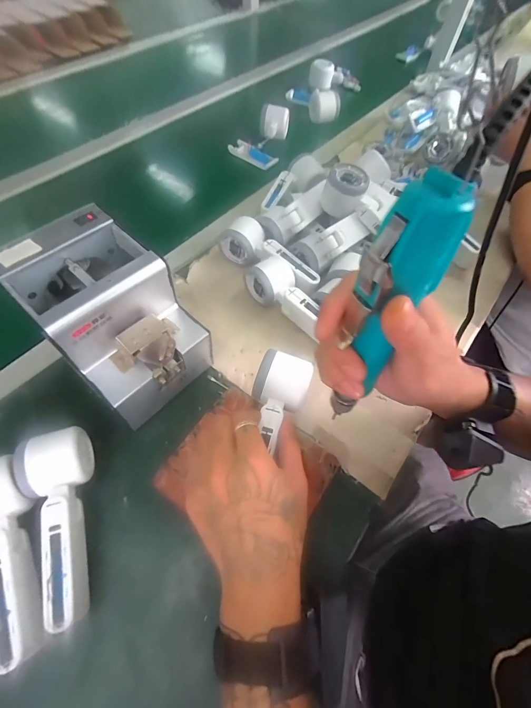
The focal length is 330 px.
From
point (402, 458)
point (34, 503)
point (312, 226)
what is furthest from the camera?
point (312, 226)

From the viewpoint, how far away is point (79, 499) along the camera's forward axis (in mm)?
334

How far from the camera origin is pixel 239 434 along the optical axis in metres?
0.27

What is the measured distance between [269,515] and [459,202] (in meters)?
0.22

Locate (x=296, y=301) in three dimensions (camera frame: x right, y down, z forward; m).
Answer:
(0.040, -0.069, 0.434)

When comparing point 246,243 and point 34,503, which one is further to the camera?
point 246,243

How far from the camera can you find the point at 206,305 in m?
0.47

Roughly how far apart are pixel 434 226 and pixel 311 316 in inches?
10.72

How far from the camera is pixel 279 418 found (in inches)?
12.54

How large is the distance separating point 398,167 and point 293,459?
61.7cm

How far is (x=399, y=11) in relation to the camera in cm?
119.9

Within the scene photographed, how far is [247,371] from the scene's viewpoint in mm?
427

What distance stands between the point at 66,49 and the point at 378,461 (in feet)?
4.01

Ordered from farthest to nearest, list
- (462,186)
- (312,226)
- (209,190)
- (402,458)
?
(209,190), (312,226), (402,458), (462,186)

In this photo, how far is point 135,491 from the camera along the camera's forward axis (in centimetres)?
35.0

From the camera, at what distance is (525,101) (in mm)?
138

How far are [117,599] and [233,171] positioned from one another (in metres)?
1.18

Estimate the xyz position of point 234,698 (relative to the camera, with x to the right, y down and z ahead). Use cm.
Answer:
(-2.0, 21.9, 21.0)

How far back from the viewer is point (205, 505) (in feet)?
0.83

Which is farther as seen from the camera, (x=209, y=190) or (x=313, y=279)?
(x=209, y=190)

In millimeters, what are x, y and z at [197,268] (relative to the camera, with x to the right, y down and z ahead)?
(-104, -130, 504)

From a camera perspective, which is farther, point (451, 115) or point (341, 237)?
point (451, 115)

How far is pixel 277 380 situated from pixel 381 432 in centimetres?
15.1
